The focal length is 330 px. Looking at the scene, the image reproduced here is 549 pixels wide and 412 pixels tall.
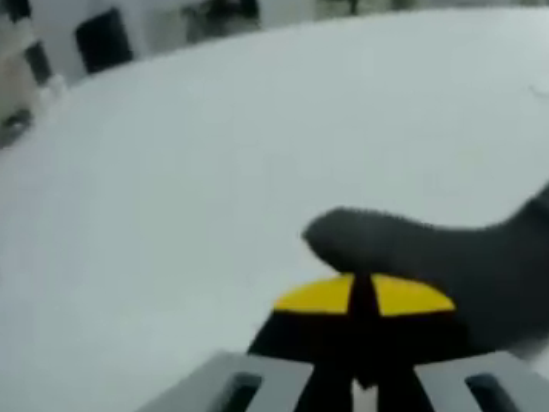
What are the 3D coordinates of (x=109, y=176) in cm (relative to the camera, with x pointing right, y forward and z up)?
(-30.0, 53.7, 3.8)

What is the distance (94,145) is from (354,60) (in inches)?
23.70

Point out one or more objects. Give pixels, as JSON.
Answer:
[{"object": "grey sleeve", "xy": [471, 259]}]

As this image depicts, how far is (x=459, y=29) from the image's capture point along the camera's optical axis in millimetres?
660

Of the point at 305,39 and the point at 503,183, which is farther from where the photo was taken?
the point at 305,39

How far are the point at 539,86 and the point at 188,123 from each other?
2.195 ft

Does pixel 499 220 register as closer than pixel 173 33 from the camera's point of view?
Yes

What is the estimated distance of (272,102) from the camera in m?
0.575

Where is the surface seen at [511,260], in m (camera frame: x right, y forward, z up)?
(0.221, 0.254, -0.065)

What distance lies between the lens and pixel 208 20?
8.287 ft

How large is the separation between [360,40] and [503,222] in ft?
1.958

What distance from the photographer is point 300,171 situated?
1.408 feet

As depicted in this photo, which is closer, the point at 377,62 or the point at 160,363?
the point at 160,363

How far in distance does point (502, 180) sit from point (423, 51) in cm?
42.2

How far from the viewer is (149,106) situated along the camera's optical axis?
0.695m

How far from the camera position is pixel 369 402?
22.4 cm

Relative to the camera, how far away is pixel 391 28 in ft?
2.395

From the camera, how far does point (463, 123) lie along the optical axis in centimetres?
41.2
